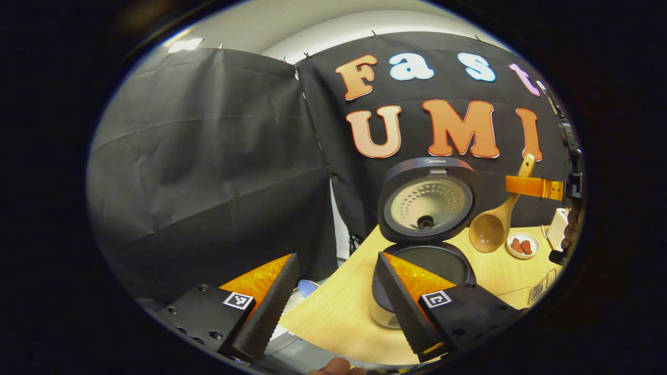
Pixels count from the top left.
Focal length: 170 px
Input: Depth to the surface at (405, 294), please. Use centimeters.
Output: I'd estimate 7.4 centimeters.
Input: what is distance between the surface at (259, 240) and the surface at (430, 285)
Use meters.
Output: About 0.718 meters, straight-line.
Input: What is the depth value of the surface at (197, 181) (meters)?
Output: The camera is 0.436 meters from the surface at (197, 181).
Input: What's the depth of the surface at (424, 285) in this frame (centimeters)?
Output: About 8.1 centimeters.
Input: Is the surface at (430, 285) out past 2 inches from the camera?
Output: yes
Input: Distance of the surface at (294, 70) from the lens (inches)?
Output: It's 36.9 inches away.
